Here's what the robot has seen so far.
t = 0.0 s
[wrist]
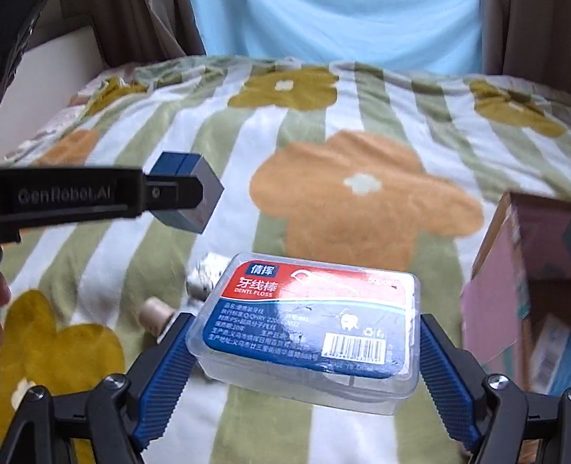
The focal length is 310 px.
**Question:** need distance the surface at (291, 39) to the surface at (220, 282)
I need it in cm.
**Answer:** 112.4

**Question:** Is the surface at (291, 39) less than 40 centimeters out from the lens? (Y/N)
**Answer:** N

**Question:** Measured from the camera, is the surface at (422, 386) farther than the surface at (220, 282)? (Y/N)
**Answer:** Y

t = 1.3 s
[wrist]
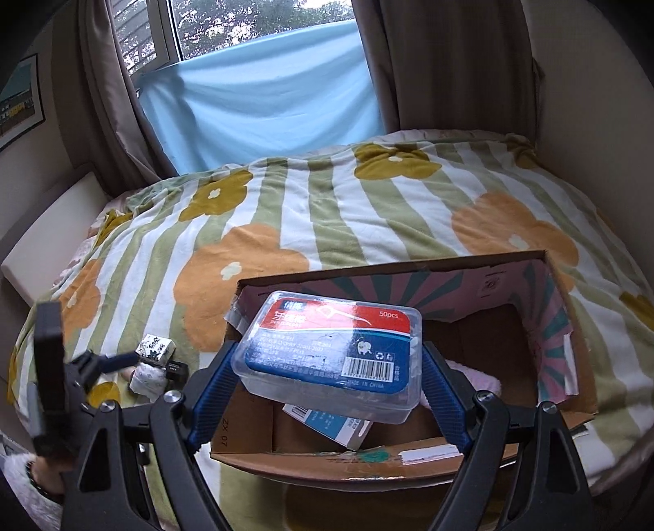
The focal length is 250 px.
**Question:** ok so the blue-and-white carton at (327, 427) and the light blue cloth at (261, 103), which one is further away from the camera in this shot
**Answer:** light blue cloth

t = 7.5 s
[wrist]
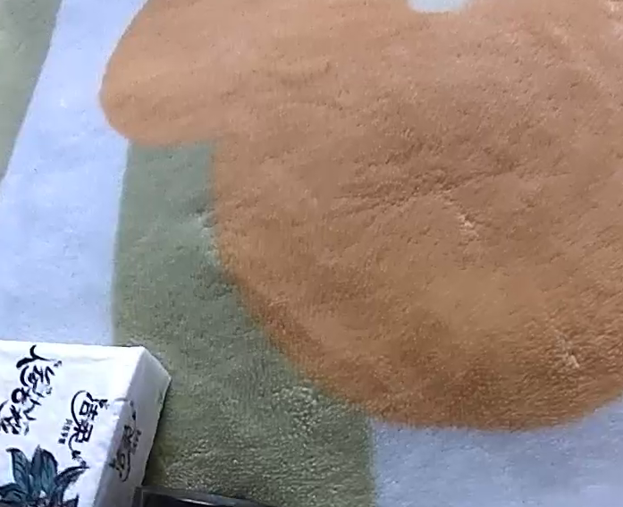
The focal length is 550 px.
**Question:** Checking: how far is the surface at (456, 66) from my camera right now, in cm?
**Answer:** 15.2

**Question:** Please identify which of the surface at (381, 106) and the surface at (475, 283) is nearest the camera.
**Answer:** surface at (475, 283)

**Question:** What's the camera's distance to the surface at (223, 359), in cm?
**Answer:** 13.9

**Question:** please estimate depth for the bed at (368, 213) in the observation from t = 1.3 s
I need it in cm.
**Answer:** 49.4

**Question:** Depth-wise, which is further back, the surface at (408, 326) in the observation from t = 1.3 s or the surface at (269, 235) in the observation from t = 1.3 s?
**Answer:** surface at (269, 235) in the observation from t = 1.3 s

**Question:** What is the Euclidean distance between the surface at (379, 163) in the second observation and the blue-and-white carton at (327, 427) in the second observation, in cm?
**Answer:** 63.6

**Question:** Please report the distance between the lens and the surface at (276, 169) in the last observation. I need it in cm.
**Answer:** 15.6

